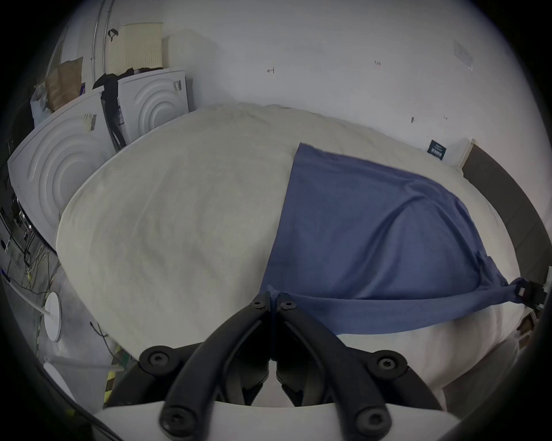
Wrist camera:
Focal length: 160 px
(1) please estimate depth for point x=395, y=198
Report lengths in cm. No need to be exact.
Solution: 27 cm
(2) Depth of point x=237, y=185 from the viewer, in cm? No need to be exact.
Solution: 28 cm
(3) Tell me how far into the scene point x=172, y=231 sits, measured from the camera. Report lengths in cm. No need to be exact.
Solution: 21 cm
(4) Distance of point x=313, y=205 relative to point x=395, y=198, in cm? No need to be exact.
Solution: 18 cm
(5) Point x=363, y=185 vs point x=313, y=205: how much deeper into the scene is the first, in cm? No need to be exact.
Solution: 4 cm
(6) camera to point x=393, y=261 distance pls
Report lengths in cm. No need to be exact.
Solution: 19 cm
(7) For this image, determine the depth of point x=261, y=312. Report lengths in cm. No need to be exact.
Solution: 8 cm
